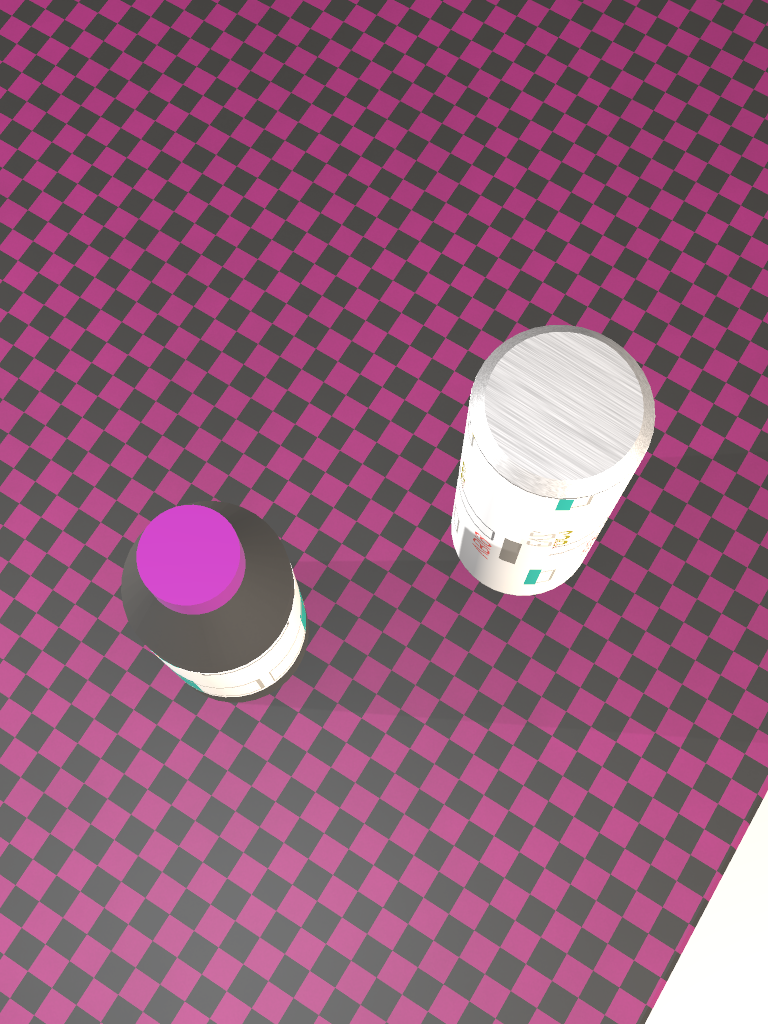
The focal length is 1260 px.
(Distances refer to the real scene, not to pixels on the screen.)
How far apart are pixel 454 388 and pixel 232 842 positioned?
193 millimetres

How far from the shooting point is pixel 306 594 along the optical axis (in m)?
0.48

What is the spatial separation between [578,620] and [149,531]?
182mm

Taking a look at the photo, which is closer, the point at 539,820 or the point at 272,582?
the point at 272,582

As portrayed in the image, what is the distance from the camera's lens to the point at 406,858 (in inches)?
17.75

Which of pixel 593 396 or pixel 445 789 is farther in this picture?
pixel 445 789

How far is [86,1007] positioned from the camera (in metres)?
0.44

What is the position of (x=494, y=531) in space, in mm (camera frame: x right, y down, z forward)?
(36, 6, 405)

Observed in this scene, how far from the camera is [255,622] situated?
0.39m

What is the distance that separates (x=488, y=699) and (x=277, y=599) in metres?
0.11

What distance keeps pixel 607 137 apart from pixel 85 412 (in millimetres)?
246

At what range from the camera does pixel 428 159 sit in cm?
53.0

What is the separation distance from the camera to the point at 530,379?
0.36 m

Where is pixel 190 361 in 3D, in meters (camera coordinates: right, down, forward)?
(-0.078, -0.060, 0.506)

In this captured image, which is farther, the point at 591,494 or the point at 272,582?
the point at 272,582

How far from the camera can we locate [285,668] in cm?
44.9

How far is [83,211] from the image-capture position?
0.53 metres
